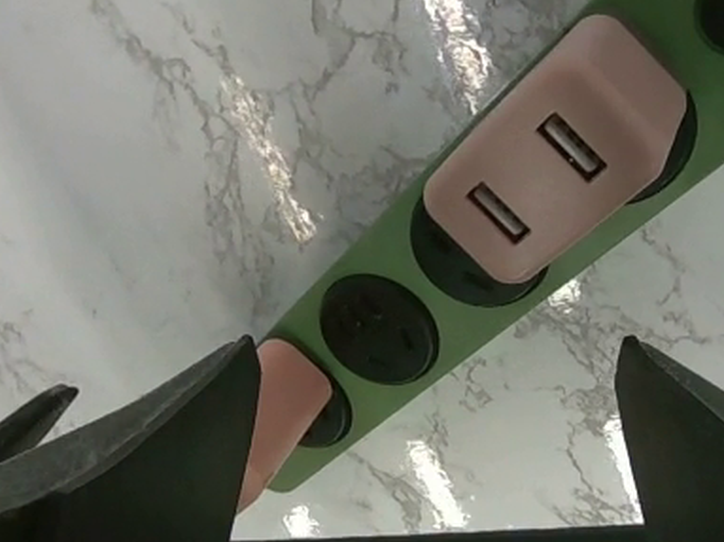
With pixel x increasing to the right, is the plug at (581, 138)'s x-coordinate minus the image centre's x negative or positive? positive
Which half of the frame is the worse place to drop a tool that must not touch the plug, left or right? right
